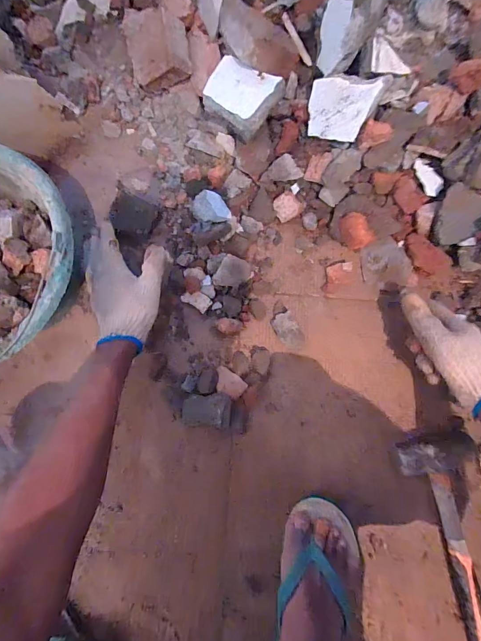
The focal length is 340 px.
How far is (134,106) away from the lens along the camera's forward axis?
0.56 meters

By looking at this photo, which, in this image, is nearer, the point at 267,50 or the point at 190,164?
the point at 267,50

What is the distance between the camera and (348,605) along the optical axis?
0.46 meters

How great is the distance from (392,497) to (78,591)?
1.559ft

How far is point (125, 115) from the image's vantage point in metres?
0.56

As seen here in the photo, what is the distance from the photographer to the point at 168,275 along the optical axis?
0.54 m

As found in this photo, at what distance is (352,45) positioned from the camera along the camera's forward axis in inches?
16.86

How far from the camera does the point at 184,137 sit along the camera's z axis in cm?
55.8

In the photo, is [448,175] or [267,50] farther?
[448,175]

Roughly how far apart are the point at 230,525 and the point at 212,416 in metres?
0.18

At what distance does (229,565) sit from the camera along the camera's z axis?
0.51 m

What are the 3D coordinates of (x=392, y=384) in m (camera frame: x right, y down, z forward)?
(0.251, 0.104, 0.551)

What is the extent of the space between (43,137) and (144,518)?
59.2 cm

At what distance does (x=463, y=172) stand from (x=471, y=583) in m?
0.60

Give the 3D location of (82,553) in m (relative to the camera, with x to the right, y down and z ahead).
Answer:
(-0.221, 0.327, 0.480)

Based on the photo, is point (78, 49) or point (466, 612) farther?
point (78, 49)

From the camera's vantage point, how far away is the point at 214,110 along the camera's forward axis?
49.5 cm

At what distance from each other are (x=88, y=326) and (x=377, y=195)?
20.37 inches

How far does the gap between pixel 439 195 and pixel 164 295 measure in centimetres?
46.7

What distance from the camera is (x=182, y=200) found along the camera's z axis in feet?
1.80

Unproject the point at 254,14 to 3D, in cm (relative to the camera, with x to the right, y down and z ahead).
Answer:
(1.8, -39.0, 42.3)
